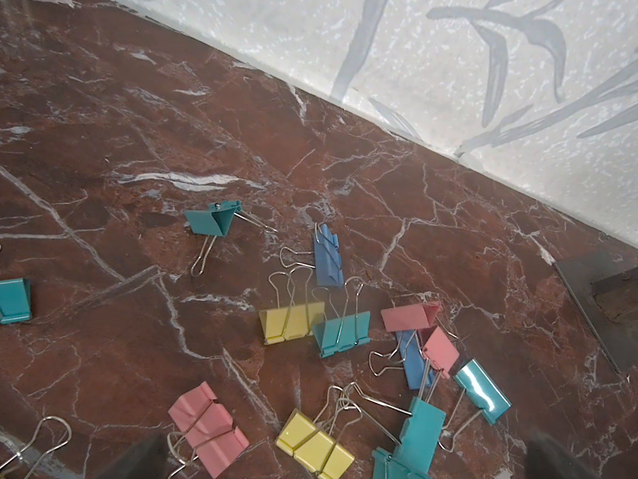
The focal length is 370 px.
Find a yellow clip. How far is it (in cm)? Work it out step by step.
Position in the image: (302, 440)
Endpoints: (285, 426), (343, 472)
Apparent span = sqrt((343 - 285)^2 + (472 - 426)^2) = 74 px
True span ≈ 5.1 cm
Depth = focal length * true span / apparent span = 370 * 5.1 / 74 = 25.5 cm
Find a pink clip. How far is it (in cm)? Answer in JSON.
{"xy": [405, 317], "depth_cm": 32.5}
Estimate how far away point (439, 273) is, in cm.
40.8
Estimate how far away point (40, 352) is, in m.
0.232
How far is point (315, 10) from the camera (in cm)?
43.1
